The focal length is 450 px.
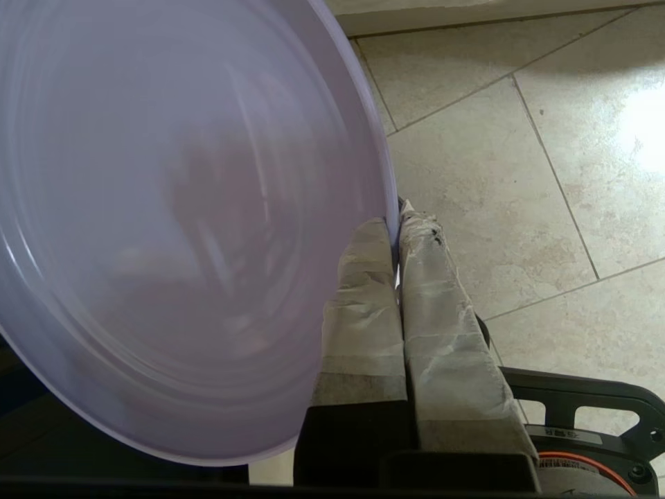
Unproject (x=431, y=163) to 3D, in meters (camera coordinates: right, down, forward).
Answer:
(0.154, -0.133, 0.681)

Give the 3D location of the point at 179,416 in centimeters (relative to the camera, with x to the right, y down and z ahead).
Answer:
(-6.4, 7.0, 19.0)

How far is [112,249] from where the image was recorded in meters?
0.201

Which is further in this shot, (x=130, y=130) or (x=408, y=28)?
(x=408, y=28)

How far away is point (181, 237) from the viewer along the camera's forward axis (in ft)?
0.636

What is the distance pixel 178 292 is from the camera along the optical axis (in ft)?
0.656

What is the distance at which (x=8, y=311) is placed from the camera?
0.193 m

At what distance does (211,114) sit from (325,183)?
2.07 inches

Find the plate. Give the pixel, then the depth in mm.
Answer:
[141,208], 195 mm

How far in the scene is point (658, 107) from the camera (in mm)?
565

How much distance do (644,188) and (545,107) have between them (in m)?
0.177

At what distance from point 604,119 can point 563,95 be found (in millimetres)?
64

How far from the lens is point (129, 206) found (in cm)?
19.5

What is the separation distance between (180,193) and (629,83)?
2.071 feet

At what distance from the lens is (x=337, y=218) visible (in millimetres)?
157

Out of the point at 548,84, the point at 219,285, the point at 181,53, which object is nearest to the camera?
the point at 181,53

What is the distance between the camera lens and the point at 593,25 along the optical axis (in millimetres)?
572

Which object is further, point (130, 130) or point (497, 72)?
point (497, 72)
